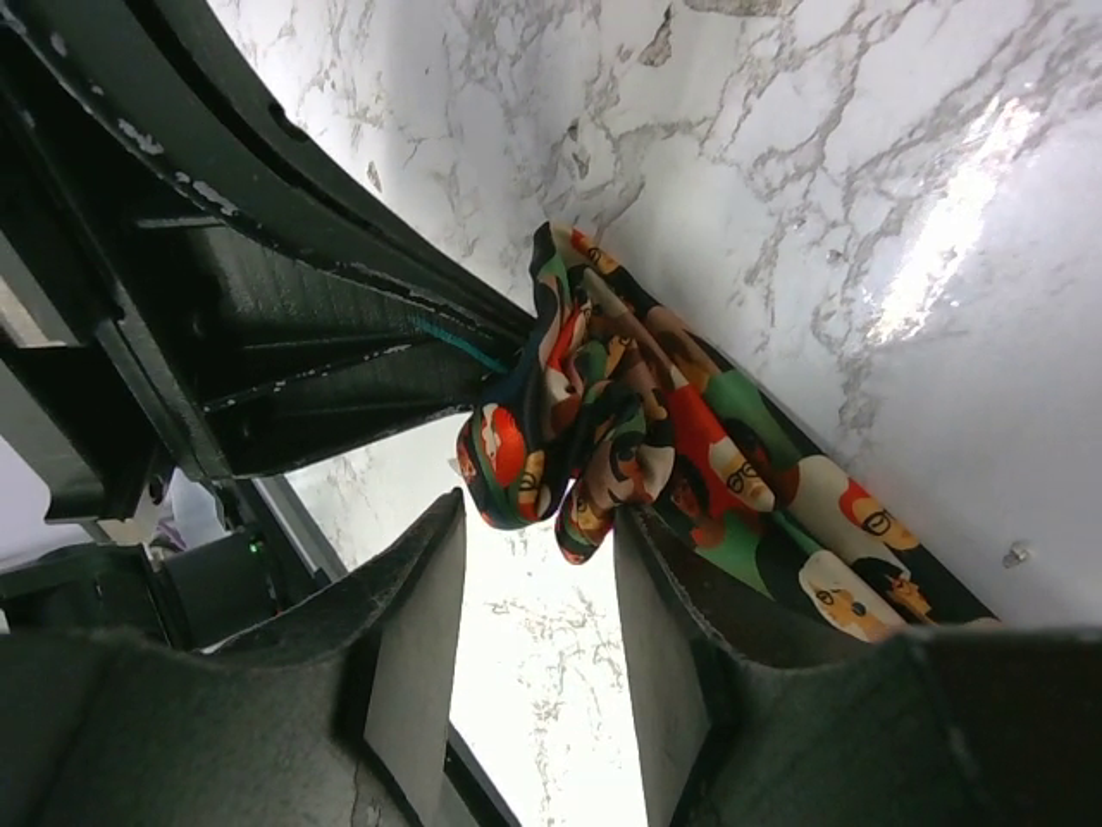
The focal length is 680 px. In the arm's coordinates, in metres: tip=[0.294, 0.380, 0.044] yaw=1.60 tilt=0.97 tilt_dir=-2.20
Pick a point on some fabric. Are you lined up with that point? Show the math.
Fabric: pixel (617, 404)
Where the gripper would land, going straight down: (539, 509)
Gap right in the picture ≈ 0.012 m
Gap up in the picture ≈ 0.025 m
Picture right, in the arm's axes = (cos(yaw), sin(yaw)) = (cos(1.60), sin(1.60)) = (-0.029, 1.000)
Picture up, in the arm's axes = (-sin(yaw), cos(yaw)) = (-1.000, -0.029)
Move = gap right × picture right + gap up × picture up = 0.012 × (-0.029, 1.000) + 0.025 × (-1.000, -0.029) = (-0.025, 0.011) m
New position = tip + move = (0.294, 0.380) + (-0.025, 0.011) = (0.269, 0.391) m
Length of the move = √((-0.025)² + 0.011²) = 0.027 m
Lined up (within 0.02 m)? 0.027 ≥ 0.02, so no
